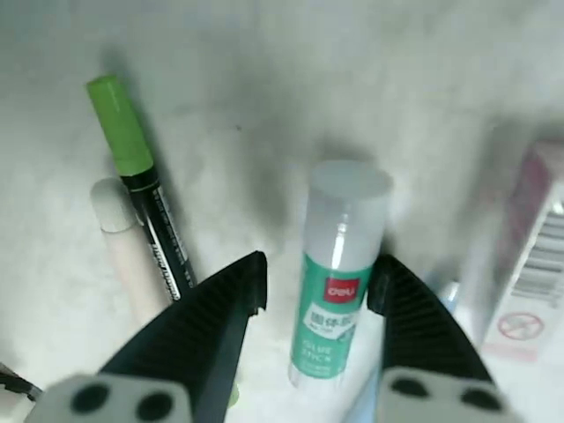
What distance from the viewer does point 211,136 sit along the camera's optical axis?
0.139 m

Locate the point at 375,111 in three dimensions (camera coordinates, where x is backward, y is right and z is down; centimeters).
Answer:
(-12.0, 2.6, -3.0)

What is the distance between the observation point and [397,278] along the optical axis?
0.118m

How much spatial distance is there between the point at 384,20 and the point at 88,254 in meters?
0.163

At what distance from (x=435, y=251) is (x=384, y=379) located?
7.7 centimetres

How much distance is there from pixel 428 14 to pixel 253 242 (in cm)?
10.3

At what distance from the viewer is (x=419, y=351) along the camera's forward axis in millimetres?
89

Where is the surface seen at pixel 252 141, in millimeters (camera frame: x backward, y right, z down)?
(-136, -13, -24)

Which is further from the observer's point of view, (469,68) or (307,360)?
(307,360)

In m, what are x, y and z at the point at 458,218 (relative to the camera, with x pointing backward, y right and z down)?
(-0.136, 0.057, 0.002)

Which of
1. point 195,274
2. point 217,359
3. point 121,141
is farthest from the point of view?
point 195,274

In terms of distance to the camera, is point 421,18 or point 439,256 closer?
point 421,18

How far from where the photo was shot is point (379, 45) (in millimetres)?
110

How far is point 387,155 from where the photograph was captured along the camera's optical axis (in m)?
0.128

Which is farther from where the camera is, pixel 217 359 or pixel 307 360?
pixel 307 360

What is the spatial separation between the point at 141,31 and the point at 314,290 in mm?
99

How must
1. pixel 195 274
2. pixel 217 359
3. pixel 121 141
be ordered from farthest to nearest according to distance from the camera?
pixel 195 274
pixel 121 141
pixel 217 359

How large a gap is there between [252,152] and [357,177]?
0.128 feet

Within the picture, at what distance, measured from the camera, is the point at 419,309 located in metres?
0.104

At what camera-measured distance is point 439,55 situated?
0.108 m

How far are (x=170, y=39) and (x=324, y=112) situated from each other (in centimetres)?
5.2

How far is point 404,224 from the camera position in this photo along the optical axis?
0.466 feet

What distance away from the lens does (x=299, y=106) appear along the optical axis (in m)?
0.125
